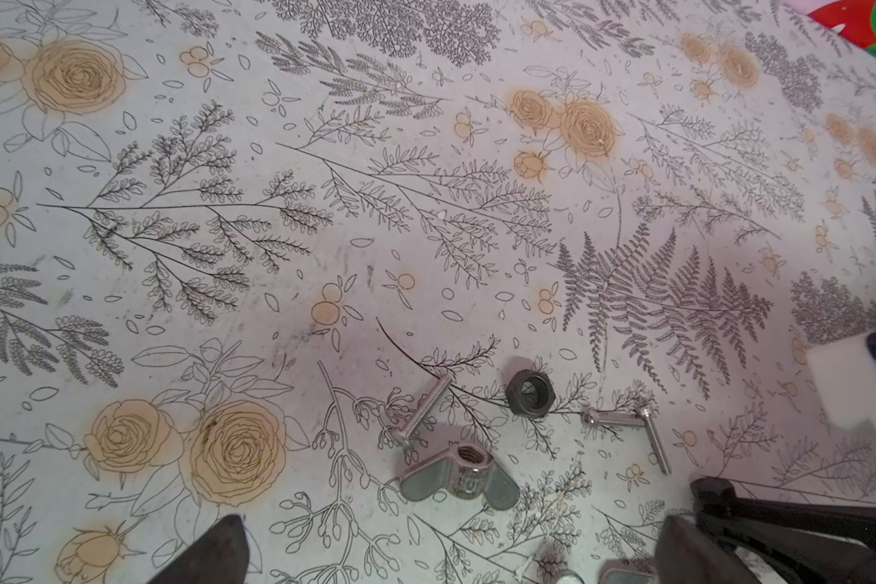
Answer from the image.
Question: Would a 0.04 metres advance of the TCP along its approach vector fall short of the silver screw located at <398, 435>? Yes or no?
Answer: yes

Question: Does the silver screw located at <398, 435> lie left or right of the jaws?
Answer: left

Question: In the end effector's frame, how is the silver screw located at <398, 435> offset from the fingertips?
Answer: left 0.027 metres, down 0.049 metres and forward 0.078 metres

